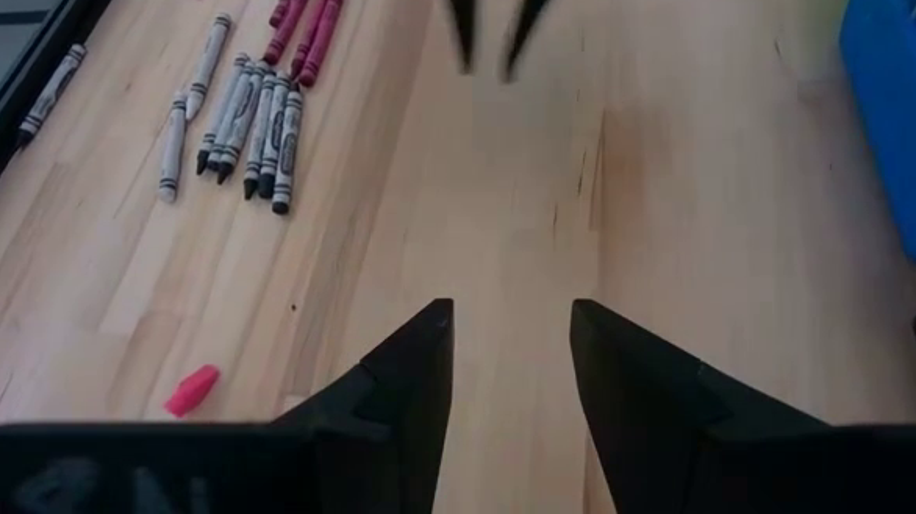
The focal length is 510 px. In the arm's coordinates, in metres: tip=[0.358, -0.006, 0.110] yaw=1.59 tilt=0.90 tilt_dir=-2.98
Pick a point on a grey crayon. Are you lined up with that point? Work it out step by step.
Grey crayon: pixel (71, 63)
Going straight down, the gripper lands at: (552, 424)
Error right in the picture ≈ -0.322 m
Error up in the picture ≈ 0.253 m
Picture right, in the arm's axes = (cos(yaw), sin(yaw)) = (cos(1.59), sin(1.59)) = (-0.019, 1.000)
Picture up, in the arm's axes = (-sin(yaw), cos(yaw)) = (-1.000, -0.019)
Move = error right × picture right + error up × picture up = -0.322 × (-0.019, 1.000) + 0.253 × (-1.000, -0.019) = (-0.247, -0.327) m
Goal = tip + move = (0.358, -0.006) + (-0.247, -0.327) = (0.111, -0.333) m
Distance to move = √((-0.247)² + (-0.327)²) = 0.410 m
Lined up (within 0.02 m)? 0.410 ≥ 0.02, so no
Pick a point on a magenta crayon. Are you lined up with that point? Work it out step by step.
Magenta crayon: pixel (332, 11)
Going straight down, the gripper lands at: (552, 424)
Error right in the picture ≈ -0.122 m
Error up in the picture ≈ 0.259 m
Picture right, in the arm's axes = (cos(yaw), sin(yaw)) = (cos(1.59), sin(1.59)) = (-0.019, 1.000)
Picture up, in the arm's axes = (-sin(yaw), cos(yaw)) = (-1.000, -0.019)
Move = error right × picture right + error up × picture up = -0.122 × (-0.019, 1.000) + 0.259 × (-1.000, -0.019) = (-0.257, -0.127) m
Goal = tip + move = (0.358, -0.006) + (-0.257, -0.127) = (0.101, -0.133) m
Distance to move = √((-0.257)² + (-0.127)²) = 0.287 m
Lined up (within 0.02 m)? 0.287 ≥ 0.02, so no
